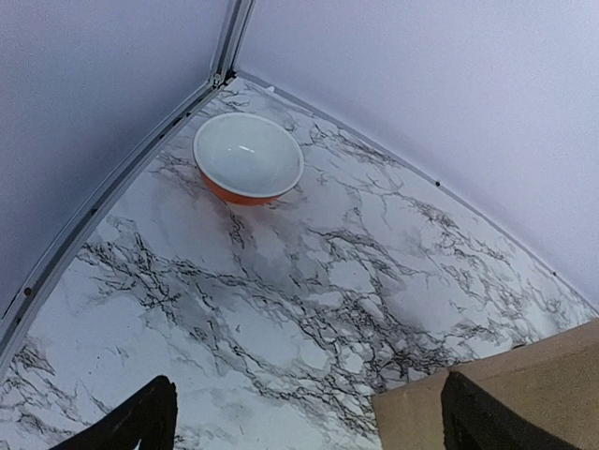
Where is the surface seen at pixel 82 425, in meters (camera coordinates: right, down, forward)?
(-0.182, 0.158, 0.180)

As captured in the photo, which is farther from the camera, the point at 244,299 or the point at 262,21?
the point at 262,21

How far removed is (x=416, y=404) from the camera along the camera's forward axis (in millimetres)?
230

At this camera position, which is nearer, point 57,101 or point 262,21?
point 57,101

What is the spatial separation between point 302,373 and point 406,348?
13.1 cm

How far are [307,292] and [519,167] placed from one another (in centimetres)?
44.0

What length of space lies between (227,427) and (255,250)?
0.177 m

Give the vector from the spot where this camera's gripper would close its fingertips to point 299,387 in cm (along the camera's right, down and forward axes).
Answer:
(-0.7, 9.2, 17.7)

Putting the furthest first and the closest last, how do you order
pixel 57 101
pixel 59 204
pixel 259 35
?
1. pixel 259 35
2. pixel 59 204
3. pixel 57 101

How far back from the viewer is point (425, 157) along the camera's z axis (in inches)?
20.71

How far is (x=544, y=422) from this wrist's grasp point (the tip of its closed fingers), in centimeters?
16.2

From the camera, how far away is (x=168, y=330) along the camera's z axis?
25.2 cm

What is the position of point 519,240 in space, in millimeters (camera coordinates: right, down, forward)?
(457, 20, 568)

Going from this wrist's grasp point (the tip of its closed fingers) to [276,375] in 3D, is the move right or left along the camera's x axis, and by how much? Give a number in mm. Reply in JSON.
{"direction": "left", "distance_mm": 27}

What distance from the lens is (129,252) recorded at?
271 mm

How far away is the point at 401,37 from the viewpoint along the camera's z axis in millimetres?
384

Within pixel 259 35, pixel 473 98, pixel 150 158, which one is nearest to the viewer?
pixel 150 158

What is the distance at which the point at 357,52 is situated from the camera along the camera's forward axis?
16.71 inches

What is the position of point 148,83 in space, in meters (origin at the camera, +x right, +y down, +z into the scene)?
(-0.192, -0.180, 0.327)

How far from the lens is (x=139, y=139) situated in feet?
1.252

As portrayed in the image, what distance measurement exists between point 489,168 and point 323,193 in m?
0.325

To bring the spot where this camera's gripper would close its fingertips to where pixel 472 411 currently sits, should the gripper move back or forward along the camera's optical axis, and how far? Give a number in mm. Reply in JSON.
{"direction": "back", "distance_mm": 23}

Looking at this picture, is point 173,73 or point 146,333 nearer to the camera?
point 146,333

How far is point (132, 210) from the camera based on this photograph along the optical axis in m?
0.292

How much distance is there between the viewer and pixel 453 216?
49.4 centimetres

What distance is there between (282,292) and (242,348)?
0.071 meters

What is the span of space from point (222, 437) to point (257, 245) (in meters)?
0.193
